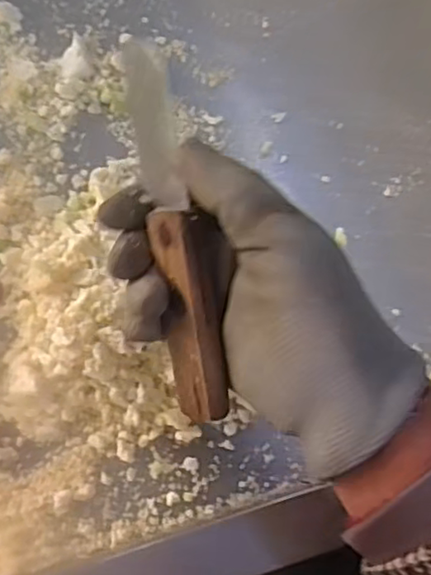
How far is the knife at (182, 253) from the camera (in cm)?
28.0
